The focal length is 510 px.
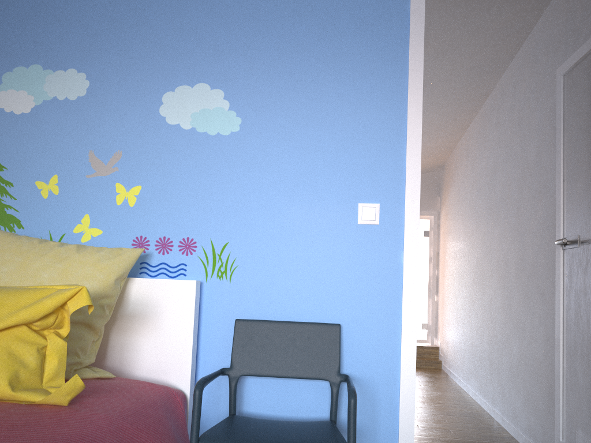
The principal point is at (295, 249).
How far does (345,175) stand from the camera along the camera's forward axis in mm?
1955

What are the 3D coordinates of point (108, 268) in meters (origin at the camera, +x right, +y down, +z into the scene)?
(-0.66, 0.07, 1.80)

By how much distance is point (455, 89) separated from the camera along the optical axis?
15.8 ft

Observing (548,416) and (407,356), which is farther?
(548,416)

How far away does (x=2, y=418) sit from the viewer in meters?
1.18

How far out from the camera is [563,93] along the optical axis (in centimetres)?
278

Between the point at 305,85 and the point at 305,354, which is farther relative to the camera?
the point at 305,85

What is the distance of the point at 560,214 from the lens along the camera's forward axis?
2737 millimetres

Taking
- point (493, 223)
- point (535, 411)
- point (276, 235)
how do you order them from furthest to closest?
point (493, 223) > point (535, 411) > point (276, 235)

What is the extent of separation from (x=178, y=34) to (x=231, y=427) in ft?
5.07

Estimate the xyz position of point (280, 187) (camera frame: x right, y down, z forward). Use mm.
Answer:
(-57, -240, 1984)

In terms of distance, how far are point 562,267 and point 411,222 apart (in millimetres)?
1288

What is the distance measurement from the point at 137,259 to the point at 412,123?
47.0 inches

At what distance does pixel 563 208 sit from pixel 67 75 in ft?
8.23

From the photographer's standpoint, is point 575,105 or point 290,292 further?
point 575,105

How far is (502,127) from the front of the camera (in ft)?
15.2

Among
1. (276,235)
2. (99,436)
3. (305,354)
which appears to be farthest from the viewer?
(276,235)

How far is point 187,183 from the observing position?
203 cm

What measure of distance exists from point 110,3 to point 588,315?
2.56 m

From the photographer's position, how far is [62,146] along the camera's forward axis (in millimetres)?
2116

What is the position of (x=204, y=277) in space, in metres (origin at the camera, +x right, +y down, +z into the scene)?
(-0.35, 0.11, 1.99)

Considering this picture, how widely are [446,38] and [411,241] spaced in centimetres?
249

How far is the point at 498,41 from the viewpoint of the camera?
3968 millimetres
